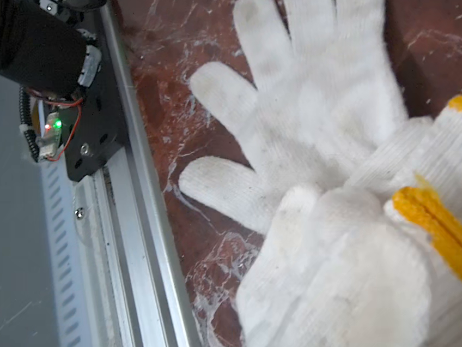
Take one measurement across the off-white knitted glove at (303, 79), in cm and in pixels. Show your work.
True span: about 15.7 cm
Endpoints: (184, 194), (384, 1)
Apparent span = sqrt((384 - 184)^2 + (194 - 1)^2) = 278 px
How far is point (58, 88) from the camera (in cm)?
31.5
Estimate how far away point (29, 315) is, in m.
0.32
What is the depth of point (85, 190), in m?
0.31
